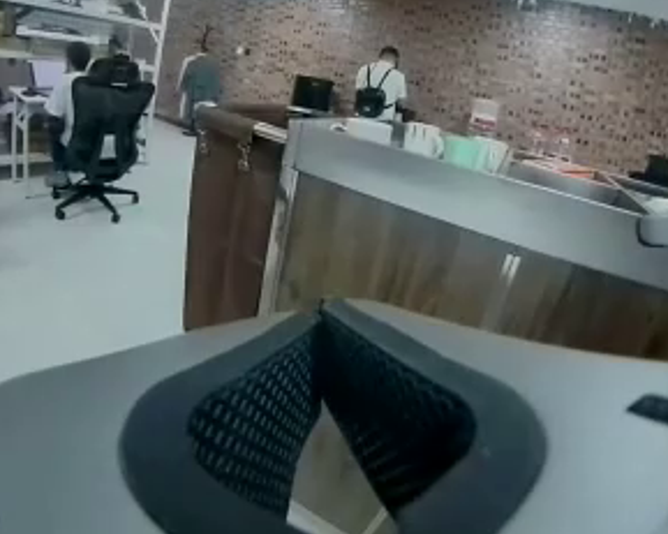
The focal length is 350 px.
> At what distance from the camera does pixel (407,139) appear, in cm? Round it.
72cm
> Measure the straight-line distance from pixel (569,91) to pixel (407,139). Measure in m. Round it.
3.18m
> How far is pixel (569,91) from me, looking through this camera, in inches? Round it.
107in
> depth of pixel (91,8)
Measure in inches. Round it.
75in
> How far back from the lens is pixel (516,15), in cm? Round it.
261cm
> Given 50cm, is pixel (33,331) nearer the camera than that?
No
